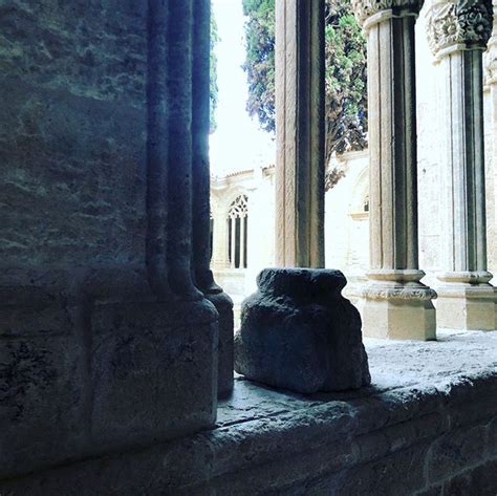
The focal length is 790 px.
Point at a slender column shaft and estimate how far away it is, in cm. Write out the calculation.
Pixel: (393, 145)
Edge pixels: (389, 13), (393, 268)
Apparent span = √((393 - 389)² + (268 - 13)²) = 255 px
Real span ≈ 119.7 cm
Distance = focal length · real span / apparent span = 790 · 119.7 / 255 = 370.8 cm
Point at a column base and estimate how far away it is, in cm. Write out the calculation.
Pixel: (398, 306)
Edge pixels: (366, 287), (435, 328)
Apparent span = √((435 - 366)² + (328 - 287)²) = 80 px
Real span ≈ 36.5 cm
Distance = focal length · real span / apparent span = 790 · 36.5 / 80 = 360.4 cm
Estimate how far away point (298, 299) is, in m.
2.481
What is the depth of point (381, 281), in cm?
366.5
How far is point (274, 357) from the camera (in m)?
2.471
